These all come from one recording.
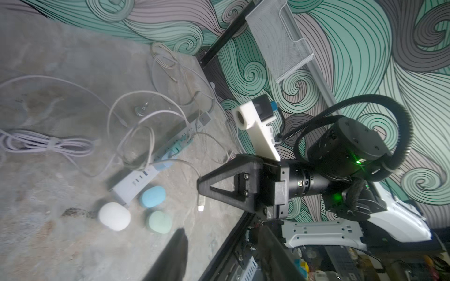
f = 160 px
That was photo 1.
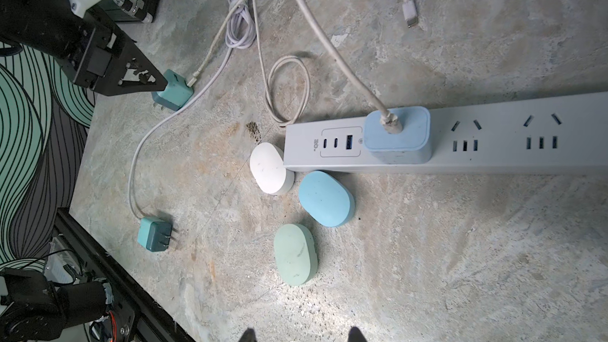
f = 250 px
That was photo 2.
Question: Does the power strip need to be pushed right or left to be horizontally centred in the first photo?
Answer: right

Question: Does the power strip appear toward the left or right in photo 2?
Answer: right

